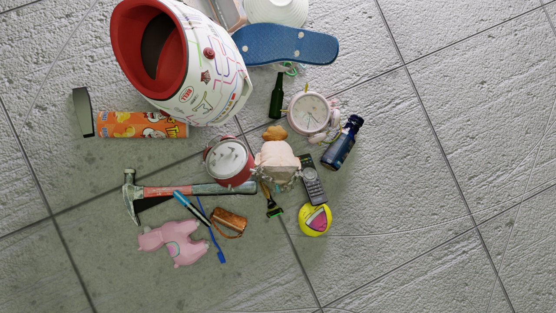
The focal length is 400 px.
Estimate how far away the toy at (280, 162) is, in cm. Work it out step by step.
Opposite edges: (277, 125), (278, 192)
Actual size across the view ≈ 17.0 cm
Size in pixels = √((278 - 277)² + (192 - 125)²) = 67 px
Depth = focal length · actual size / size in pixels = 400 · 17.0 / 67 = 101.5 cm
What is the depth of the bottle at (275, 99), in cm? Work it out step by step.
Opposite edges: (280, 72), (274, 119)
Actual size across the view ≈ 12.3 cm
Size in pixels = √((280 - 274)² + (119 - 72)²) = 47 px
Depth = focal length · actual size / size in pixels = 400 · 12.3 / 47 = 104.7 cm
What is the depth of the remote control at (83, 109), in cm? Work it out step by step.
Opposite edges: (79, 87), (89, 137)
Actual size across the view ≈ 12.4 cm
Size in pixels = √((89 - 79)² + (137 - 87)²) = 51 px
Depth = focal length · actual size / size in pixels = 400 · 12.4 / 51 = 97.3 cm
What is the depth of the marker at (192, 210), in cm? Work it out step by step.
Opposite edges: (173, 190), (210, 226)
Actual size across the view ≈ 12.3 cm
Size in pixels = √((210 - 173)² + (226 - 190)²) = 52 px
Depth = focal length · actual size / size in pixels = 400 · 12.3 / 52 = 94.6 cm
